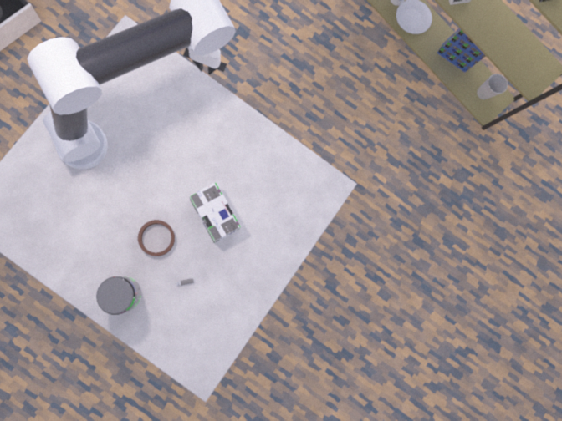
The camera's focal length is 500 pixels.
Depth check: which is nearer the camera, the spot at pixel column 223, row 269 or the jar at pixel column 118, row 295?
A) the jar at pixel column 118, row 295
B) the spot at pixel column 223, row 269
A) the jar at pixel column 118, row 295
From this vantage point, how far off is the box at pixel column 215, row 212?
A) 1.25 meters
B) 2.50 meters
A) 1.25 meters
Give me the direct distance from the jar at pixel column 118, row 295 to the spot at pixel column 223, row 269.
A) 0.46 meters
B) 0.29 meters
B) 0.29 meters
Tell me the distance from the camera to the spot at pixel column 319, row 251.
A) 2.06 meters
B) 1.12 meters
A) 2.06 meters
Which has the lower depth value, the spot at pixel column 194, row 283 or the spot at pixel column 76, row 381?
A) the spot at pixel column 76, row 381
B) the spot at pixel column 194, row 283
B) the spot at pixel column 194, row 283
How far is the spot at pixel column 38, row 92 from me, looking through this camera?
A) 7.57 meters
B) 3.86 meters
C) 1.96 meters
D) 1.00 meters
C) 1.96 meters
